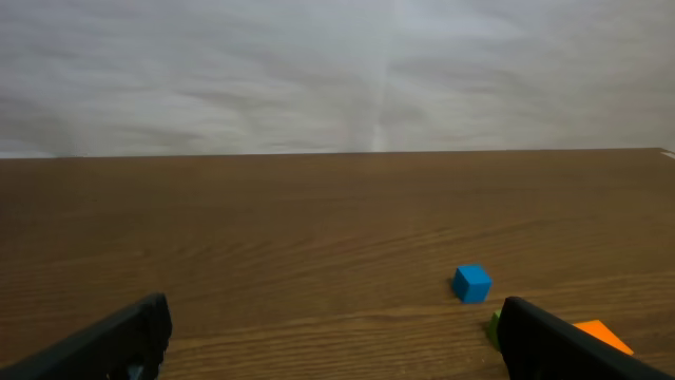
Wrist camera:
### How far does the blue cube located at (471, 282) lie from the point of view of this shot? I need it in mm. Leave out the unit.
339

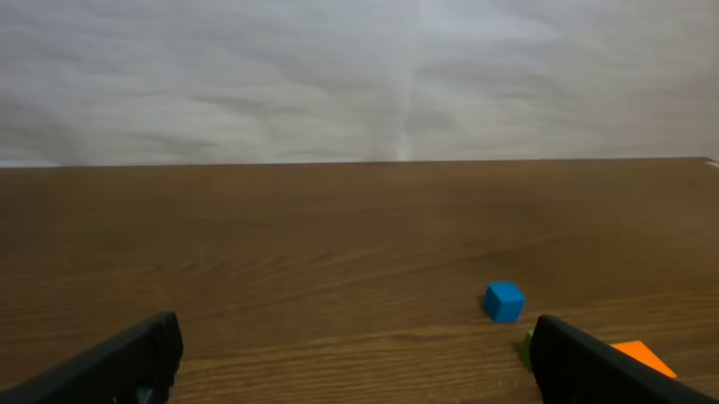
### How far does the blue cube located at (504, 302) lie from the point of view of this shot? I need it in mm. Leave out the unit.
337

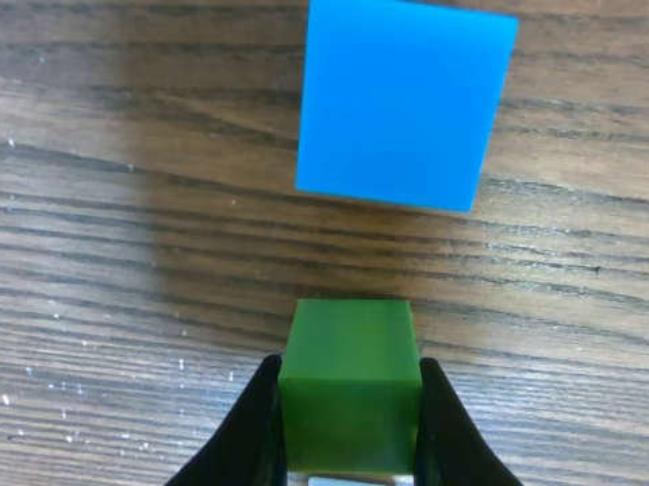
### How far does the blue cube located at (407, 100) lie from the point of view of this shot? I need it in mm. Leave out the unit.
61

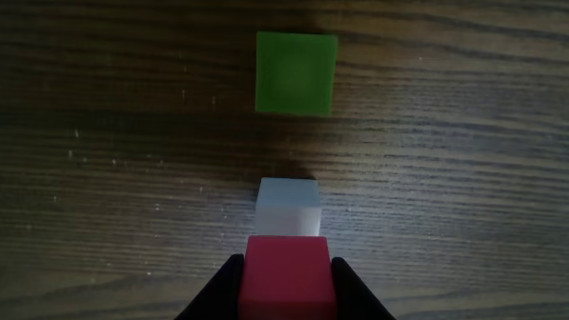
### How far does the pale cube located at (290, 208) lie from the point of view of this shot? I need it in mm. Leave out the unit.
119

